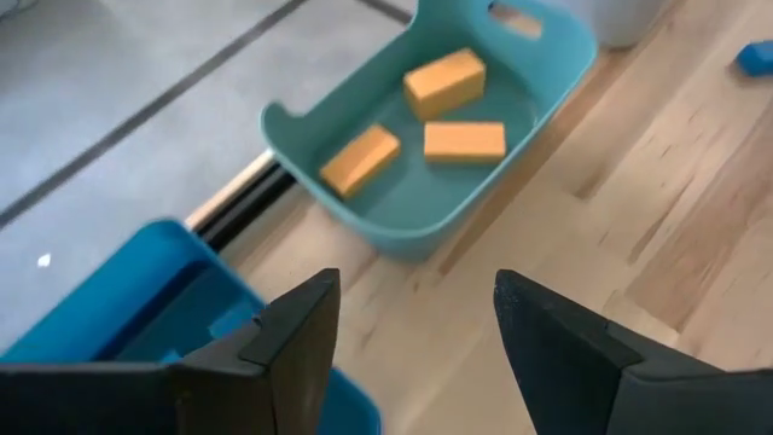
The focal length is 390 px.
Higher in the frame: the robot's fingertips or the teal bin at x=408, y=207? The teal bin at x=408, y=207
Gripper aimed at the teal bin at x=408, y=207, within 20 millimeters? No
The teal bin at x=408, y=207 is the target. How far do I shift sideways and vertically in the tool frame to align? Right by 0.2 inches, down by 1.4 inches
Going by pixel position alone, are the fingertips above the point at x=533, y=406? Yes
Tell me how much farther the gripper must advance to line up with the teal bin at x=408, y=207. 7.3 inches
